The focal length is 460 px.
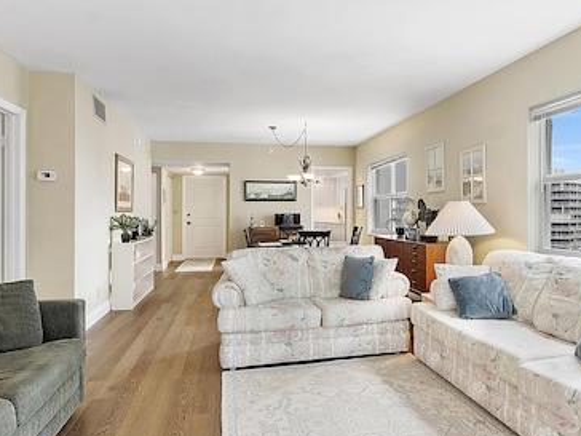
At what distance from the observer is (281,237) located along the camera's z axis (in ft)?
28.5

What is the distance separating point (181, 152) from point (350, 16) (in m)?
6.40

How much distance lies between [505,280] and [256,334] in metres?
1.94

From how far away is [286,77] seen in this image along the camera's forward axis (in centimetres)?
463

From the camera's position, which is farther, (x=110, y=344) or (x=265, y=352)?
(x=110, y=344)

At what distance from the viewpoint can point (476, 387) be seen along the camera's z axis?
267cm

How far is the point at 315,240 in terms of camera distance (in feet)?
23.5

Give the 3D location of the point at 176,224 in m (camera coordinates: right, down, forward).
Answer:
(-2.56, 0.14, 11.16)

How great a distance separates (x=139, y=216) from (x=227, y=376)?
4.78m

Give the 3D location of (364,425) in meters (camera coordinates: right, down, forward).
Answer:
(0.42, 1.15, 2.57)

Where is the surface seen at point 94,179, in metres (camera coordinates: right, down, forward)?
(-2.12, -0.43, 5.46)

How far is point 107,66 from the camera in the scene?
4.49 m

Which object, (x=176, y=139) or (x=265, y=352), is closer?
(x=265, y=352)

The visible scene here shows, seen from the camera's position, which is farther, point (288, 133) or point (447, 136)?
point (288, 133)

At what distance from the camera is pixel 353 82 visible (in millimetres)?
4735

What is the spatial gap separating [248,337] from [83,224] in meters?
2.40

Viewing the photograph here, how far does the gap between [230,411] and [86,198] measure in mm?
3180

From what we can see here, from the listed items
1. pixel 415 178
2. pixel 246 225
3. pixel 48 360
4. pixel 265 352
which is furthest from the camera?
pixel 246 225

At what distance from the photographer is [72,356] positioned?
2.70m

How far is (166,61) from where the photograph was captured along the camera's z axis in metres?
4.27

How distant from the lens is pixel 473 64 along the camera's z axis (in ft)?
13.2

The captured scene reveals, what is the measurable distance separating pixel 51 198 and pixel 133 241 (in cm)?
162

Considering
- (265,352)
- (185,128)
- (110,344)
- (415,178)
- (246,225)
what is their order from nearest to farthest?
(265,352), (110,344), (415,178), (185,128), (246,225)
